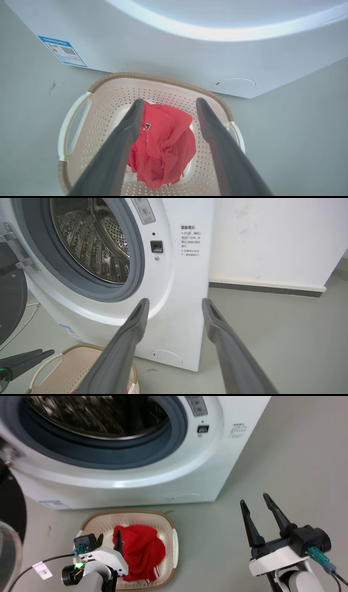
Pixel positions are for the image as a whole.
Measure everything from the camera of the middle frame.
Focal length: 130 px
Point (x=276, y=363) appears at a camera distance of 511 mm.
Point (x=207, y=386) appears at a camera distance of 476 mm.
The steel drum seen at (x=89, y=241) appears at a camera distance of 616 mm.
Point (x=235, y=311) appears at a camera distance of 750 mm.
Point (x=198, y=375) appears at a camera distance of 508 mm.
Point (x=29, y=283) appears at a camera distance of 424 mm.
